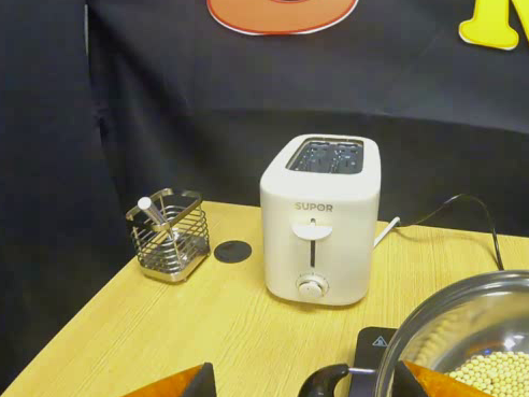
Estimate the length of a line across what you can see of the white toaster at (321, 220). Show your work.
True size ~ 11.0 cm
Opposite edges: (261, 220), (376, 220)
Size in the image = 376 - 261 = 115 px
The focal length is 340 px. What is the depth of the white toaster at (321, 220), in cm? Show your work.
Depth = focal length * true size / size in the image = 340 * 11.0 / 115 = 32.5 cm
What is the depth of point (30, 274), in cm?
48.2
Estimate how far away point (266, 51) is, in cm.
50.1
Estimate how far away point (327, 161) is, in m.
0.378
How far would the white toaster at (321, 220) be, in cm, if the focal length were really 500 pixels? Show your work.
Depth = focal length * true size / size in the image = 500 * 11.0 / 115 = 47.8 cm
